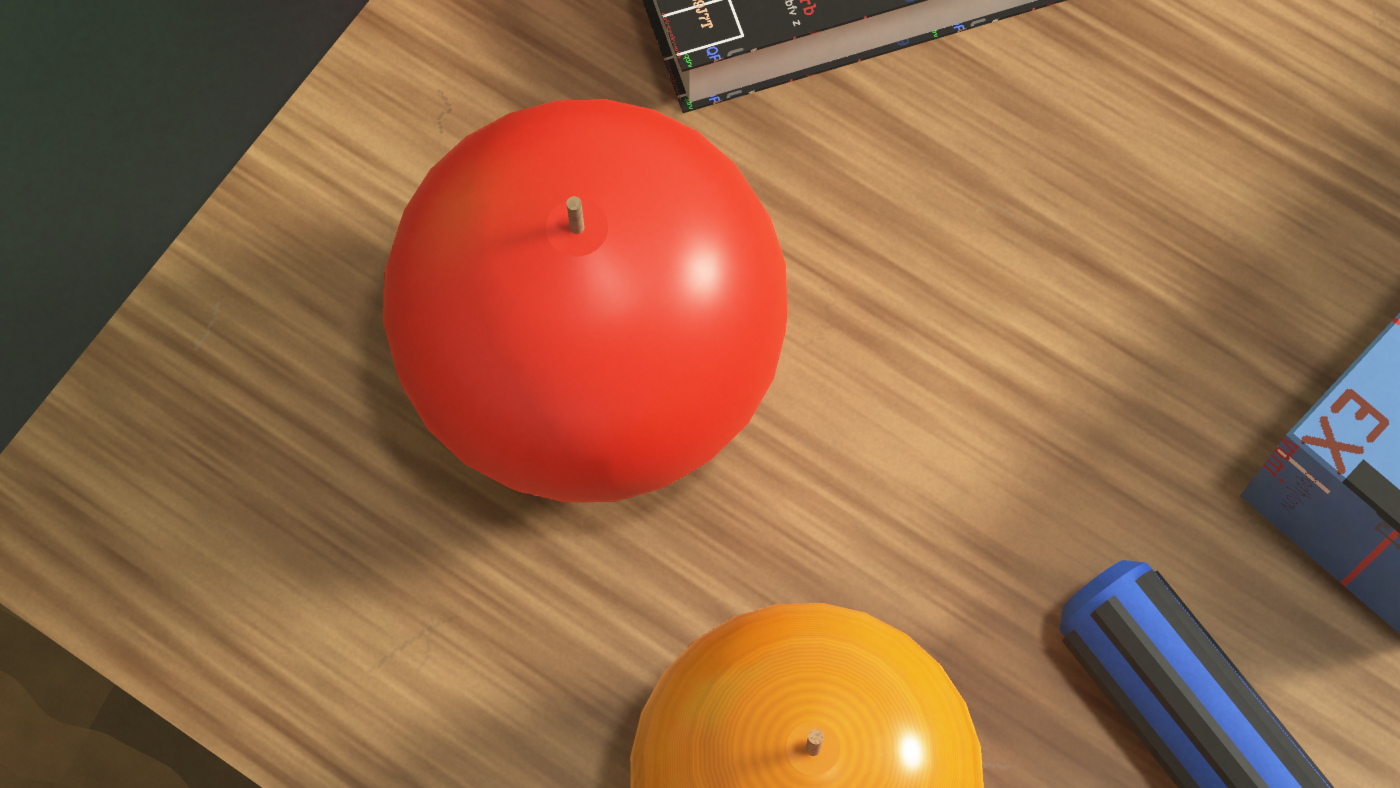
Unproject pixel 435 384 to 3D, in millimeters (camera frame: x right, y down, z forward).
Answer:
(-46, -2, 406)

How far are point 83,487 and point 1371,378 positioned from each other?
0.245 meters

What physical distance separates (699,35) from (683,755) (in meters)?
0.154

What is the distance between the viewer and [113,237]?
1.545 ft

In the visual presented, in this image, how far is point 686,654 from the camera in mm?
401

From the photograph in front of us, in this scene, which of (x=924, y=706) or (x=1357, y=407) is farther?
(x=1357, y=407)

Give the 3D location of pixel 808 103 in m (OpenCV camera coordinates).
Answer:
(0.023, -0.060, 0.480)

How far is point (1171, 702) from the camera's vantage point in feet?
1.367

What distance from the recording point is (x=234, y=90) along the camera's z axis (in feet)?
1.581

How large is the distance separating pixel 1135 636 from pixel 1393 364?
6.8 centimetres

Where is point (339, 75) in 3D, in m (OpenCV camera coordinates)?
(-0.075, -0.066, 0.482)

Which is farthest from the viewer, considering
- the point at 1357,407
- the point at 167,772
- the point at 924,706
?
the point at 167,772

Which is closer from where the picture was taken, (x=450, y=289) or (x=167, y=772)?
(x=450, y=289)

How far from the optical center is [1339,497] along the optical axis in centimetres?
41.7

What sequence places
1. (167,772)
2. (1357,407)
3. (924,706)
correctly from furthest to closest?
(167,772) > (1357,407) > (924,706)

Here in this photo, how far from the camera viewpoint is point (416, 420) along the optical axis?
1.499ft

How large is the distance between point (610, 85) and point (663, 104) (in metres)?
0.012

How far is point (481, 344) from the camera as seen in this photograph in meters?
0.397

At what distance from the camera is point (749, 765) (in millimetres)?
379

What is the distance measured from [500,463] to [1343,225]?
18.3 cm

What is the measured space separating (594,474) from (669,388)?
0.074ft

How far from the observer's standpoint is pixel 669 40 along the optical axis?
1.577 feet
